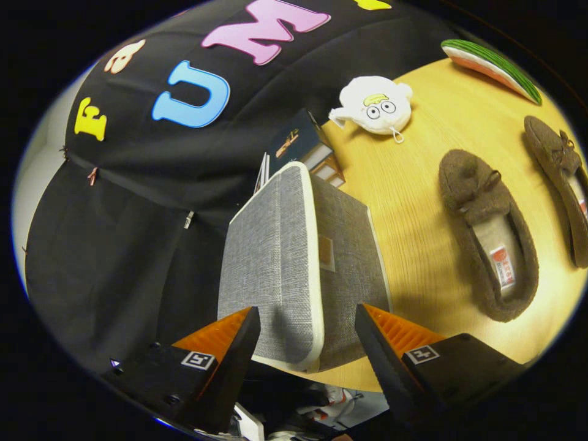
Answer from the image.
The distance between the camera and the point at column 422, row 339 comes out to 73 mm.
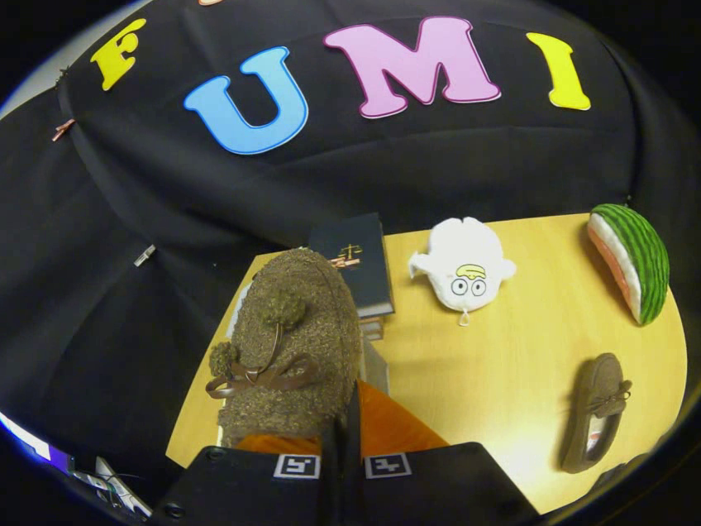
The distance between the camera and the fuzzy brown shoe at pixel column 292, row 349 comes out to 121 mm.
